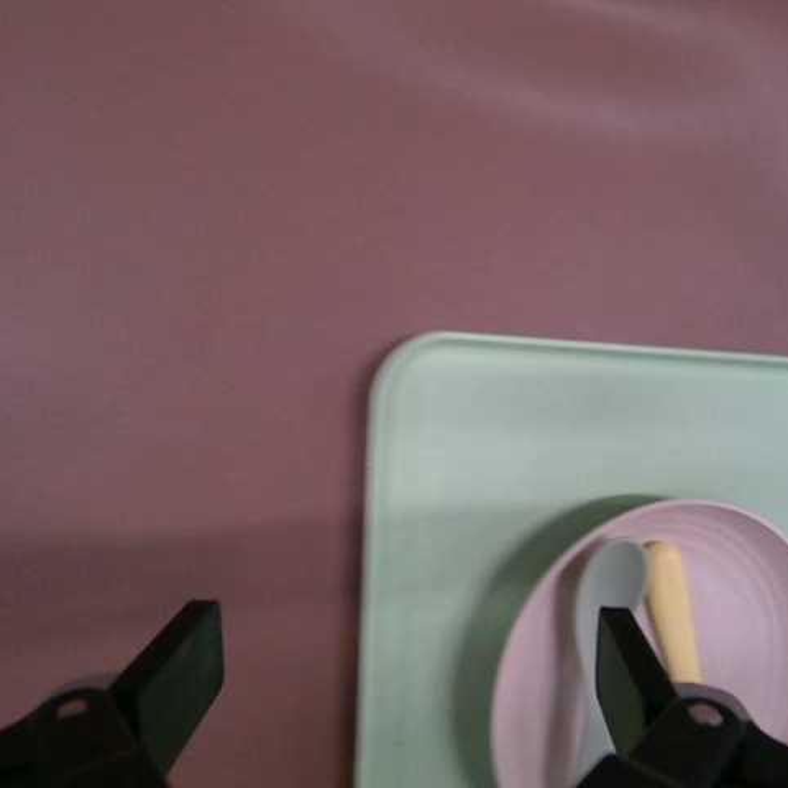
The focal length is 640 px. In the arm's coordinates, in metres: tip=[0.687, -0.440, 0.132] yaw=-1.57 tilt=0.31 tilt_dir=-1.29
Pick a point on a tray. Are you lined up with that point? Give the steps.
Tray: pixel (508, 442)
Where the gripper would land: (342, 537)
Error right in the image ≈ 0.081 m
Error up in the image ≈ 0.041 m
Image right, in the arm's axes = (cos(yaw), sin(yaw)) = (cos(-1.57), sin(-1.57)) = (0.001, -1.000)
Image up, in the arm's axes = (-sin(yaw), cos(yaw)) = (1.000, 0.001)
Move = error right * image right + error up * image up = 0.081 * (0.001, -1.000) + 0.041 * (1.000, 0.001) = (0.041, -0.081) m
New position = tip + move = (0.687, -0.440) + (0.041, -0.081) = (0.728, -0.521) m
Length of the move = sqrt(0.041^2 + (-0.081)^2) = 0.091 m
Lined up (within 0.02 m)? 0.091 >= 0.02, so no
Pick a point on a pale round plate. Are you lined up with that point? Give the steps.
Pale round plate: pixel (760, 611)
Where the gripper would land: (342, 537)
Error right in the image ≈ 0.227 m
Error up in the image ≈ -0.058 m
Image right, in the arm's axes = (cos(yaw), sin(yaw)) = (cos(-1.57), sin(-1.57)) = (0.001, -1.000)
Image up, in the arm's axes = (-sin(yaw), cos(yaw)) = (1.000, 0.001)
Move = error right * image right + error up * image up = 0.227 * (0.001, -1.000) + (-0.058) * (1.000, 0.001) = (-0.058, -0.227) m
New position = tip + move = (0.687, -0.440) + (-0.058, -0.227) = (0.629, -0.667) m
Length of the move = sqrt((-0.058)^2 + (-0.227)^2) = 0.234 m
Lined up (within 0.02 m)? 0.234 >= 0.02, so no
